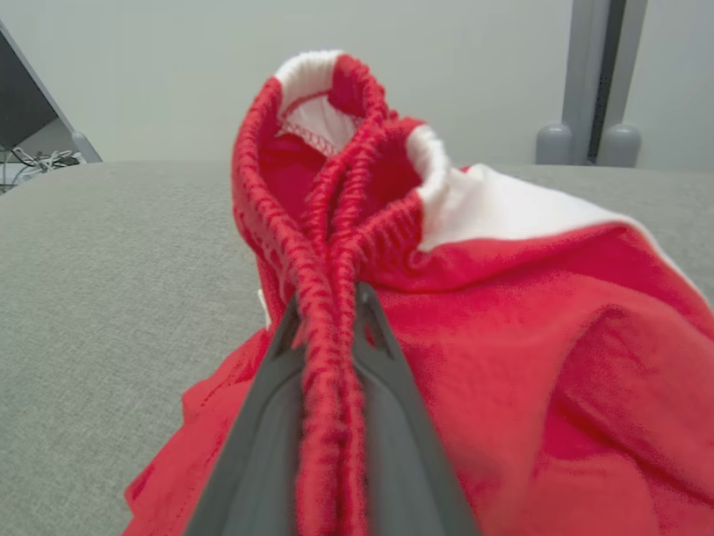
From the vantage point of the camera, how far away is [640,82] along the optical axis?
1.444 ft

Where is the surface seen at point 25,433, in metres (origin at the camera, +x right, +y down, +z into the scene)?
(-0.155, 0.078, 0.189)

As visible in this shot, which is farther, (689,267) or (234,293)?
(234,293)

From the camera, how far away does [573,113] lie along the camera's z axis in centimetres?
48.9

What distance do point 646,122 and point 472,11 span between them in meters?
0.221

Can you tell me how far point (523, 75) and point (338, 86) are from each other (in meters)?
0.442

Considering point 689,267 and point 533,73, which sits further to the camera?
point 533,73

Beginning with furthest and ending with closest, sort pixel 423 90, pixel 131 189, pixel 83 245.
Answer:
pixel 423 90
pixel 131 189
pixel 83 245

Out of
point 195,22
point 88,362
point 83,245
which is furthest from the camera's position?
point 195,22

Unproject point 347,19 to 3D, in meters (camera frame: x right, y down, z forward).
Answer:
(-0.012, -0.298, 0.509)

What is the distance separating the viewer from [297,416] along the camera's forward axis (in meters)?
0.073

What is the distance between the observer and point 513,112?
0.513 m

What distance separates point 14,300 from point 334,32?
452 mm

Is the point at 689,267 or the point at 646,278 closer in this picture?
the point at 646,278

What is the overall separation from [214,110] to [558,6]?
51.4 cm

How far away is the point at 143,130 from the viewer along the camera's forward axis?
81.0 centimetres

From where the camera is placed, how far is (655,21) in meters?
0.401

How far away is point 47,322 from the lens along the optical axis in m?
0.246

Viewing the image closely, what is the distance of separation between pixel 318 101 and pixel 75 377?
0.189 m

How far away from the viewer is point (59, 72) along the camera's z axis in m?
0.787

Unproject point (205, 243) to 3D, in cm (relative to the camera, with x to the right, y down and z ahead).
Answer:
(-9.7, -1.6, 27.1)

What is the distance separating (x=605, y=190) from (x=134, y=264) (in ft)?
0.946

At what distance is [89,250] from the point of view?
30.0 centimetres
